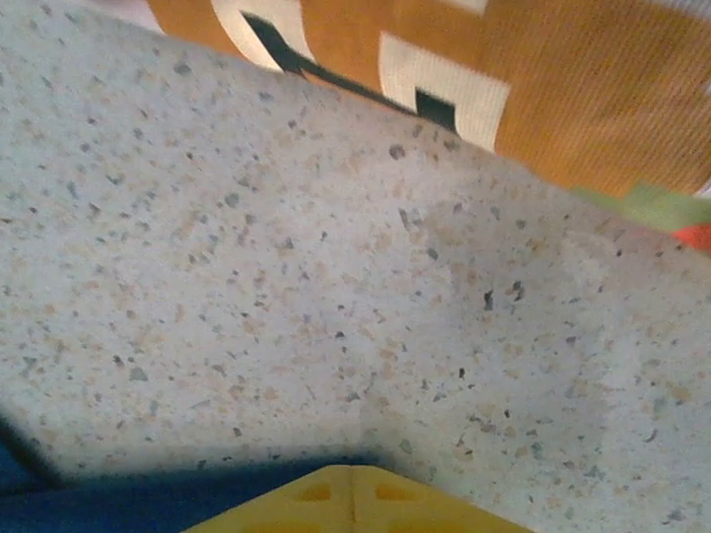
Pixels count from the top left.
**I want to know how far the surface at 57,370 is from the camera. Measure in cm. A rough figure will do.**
15 centimeters

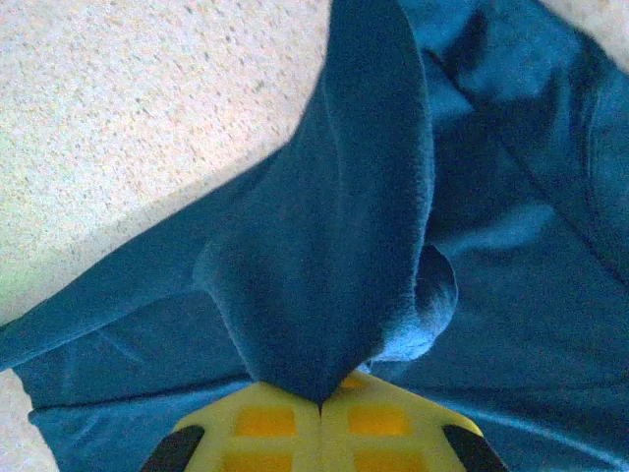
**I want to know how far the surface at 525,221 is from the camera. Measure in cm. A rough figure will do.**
20 centimeters

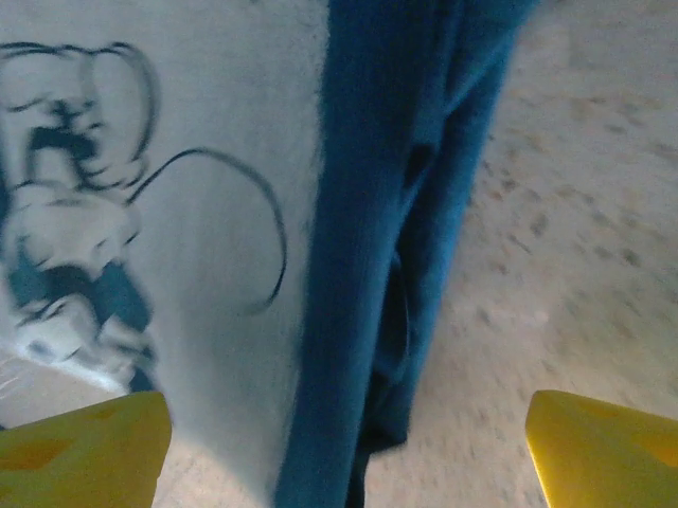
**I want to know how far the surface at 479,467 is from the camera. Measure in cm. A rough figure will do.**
13 centimeters

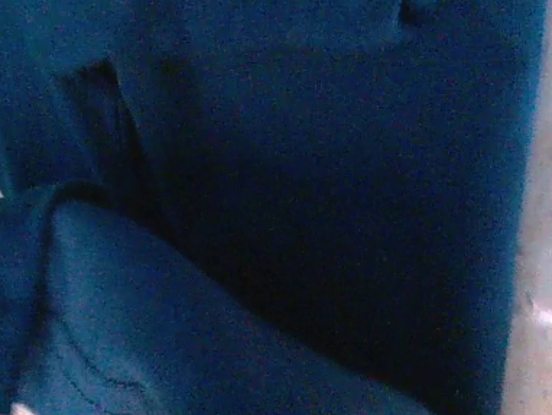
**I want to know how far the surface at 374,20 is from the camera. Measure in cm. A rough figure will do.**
13 centimeters

